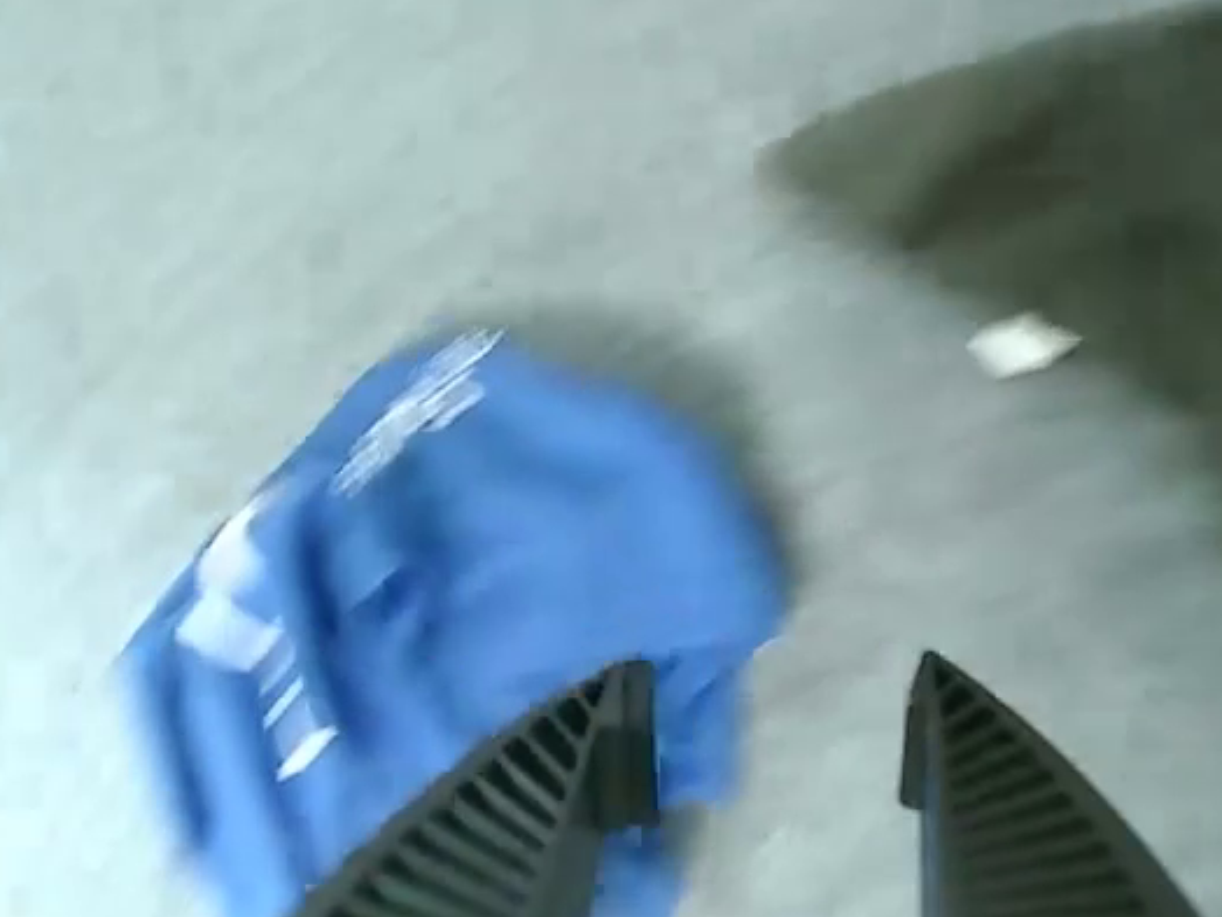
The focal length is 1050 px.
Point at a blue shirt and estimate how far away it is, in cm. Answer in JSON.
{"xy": [439, 584], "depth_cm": 24.9}
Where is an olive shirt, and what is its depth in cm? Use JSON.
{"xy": [1206, 211], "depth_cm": 26.0}
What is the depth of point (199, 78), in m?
0.322
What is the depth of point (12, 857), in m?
0.339
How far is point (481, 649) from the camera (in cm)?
25.1
